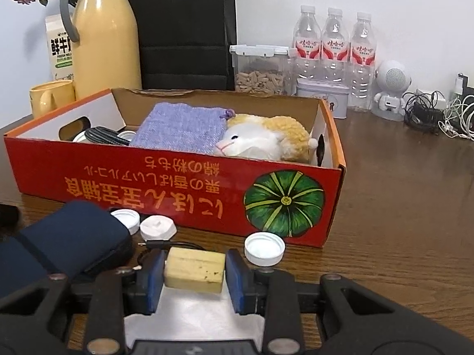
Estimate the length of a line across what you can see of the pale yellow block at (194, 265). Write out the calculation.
Actual size: about 2.1 cm
Edges: (191, 292), (197, 249)
Size in the image = sqrt((197 - 191)^2 + (292 - 249)^2) = 43 px
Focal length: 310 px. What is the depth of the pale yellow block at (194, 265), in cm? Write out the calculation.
Distance from the camera = focal length * actual size / size in the image = 310 * 2.1 / 43 = 15.1 cm
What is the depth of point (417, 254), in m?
0.207
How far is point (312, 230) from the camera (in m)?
0.220
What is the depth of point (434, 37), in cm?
49.0
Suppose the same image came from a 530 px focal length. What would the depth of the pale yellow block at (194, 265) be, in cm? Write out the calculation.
Distance from the camera = focal length * actual size / size in the image = 530 * 2.1 / 43 = 25.9 cm
